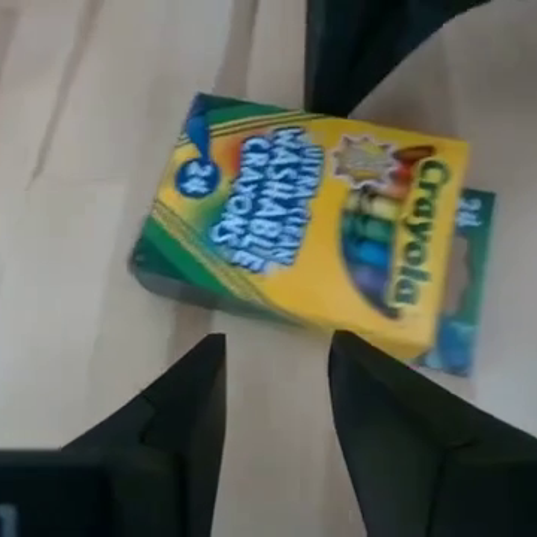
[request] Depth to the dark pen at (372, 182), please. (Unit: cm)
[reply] dark pen not visible
